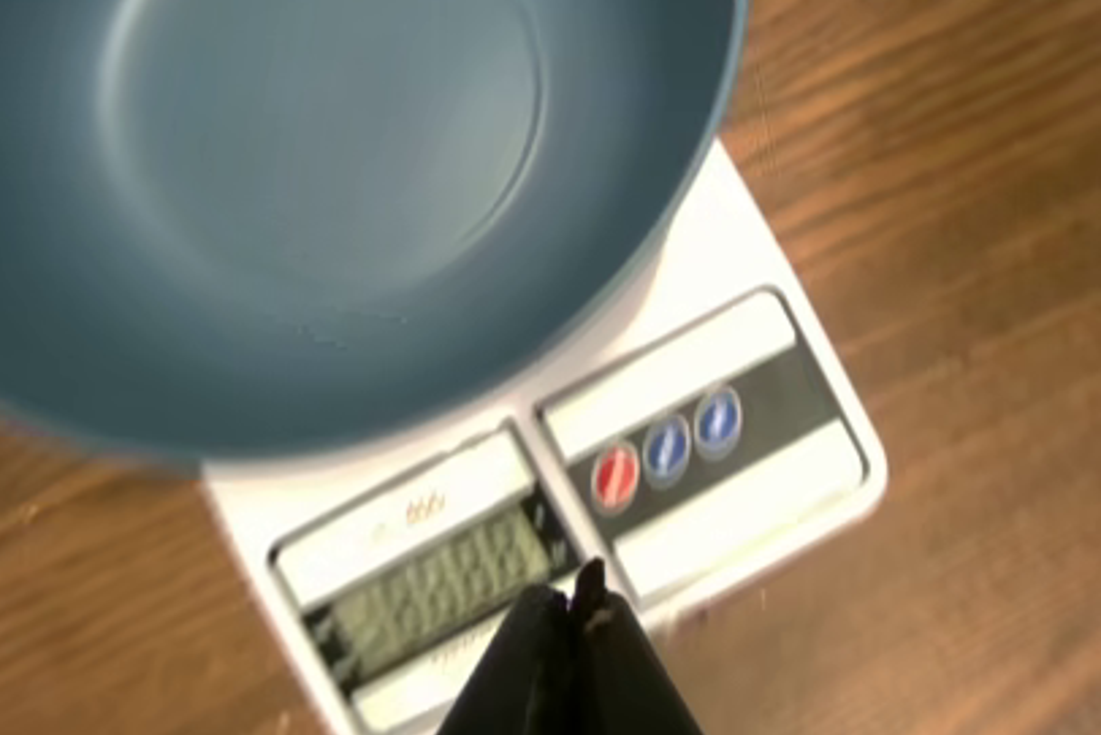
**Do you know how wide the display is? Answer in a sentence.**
The display is approximately 1.9 cm in width.

